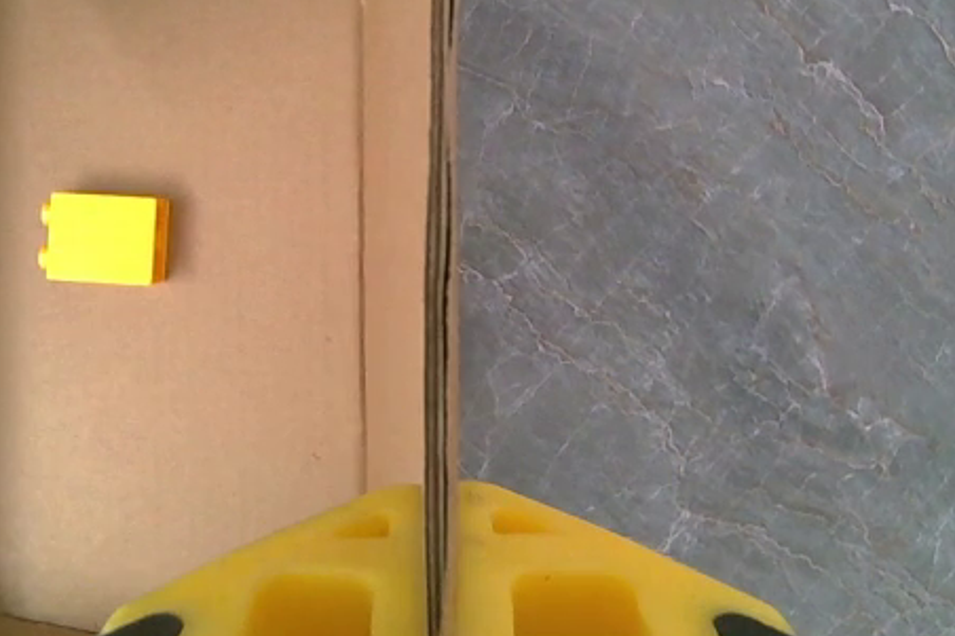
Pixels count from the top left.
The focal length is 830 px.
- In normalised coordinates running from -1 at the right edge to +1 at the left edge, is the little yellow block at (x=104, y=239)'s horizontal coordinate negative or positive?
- Positive
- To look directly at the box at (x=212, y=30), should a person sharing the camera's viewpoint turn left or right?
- Left
